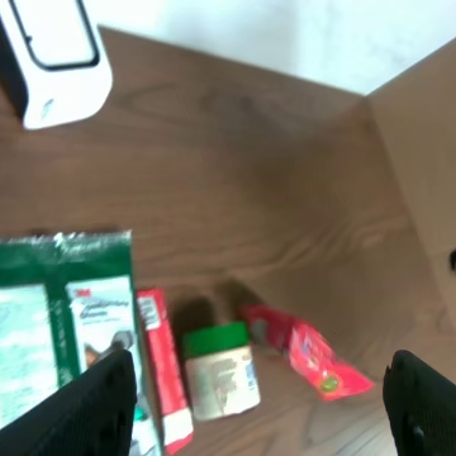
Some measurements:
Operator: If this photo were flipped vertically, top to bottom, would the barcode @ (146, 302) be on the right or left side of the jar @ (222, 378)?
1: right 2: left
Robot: 2
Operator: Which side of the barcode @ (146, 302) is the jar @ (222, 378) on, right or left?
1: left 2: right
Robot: 2
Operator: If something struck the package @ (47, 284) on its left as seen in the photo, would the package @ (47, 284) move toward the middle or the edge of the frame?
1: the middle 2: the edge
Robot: 1
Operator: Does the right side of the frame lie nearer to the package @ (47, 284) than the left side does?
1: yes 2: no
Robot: 2
